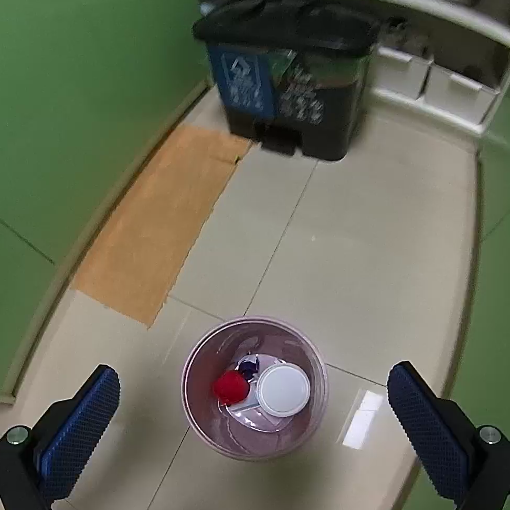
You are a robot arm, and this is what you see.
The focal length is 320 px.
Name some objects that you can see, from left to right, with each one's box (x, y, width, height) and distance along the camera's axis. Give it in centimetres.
- pink plastic bucket: [182, 316, 146, 144], 52.0 cm
- red ball: [212, 370, 38, 35], 57.0 cm
- dark purple object: [237, 357, 22, 25], 59.7 cm
- white round lid: [256, 363, 54, 54], 54.3 cm
- white shelf: [371, 87, 113, 51], 76.7 cm
- white storage box: [374, 46, 58, 53], 70.7 cm
- white storage box: [424, 65, 74, 59], 65.5 cm

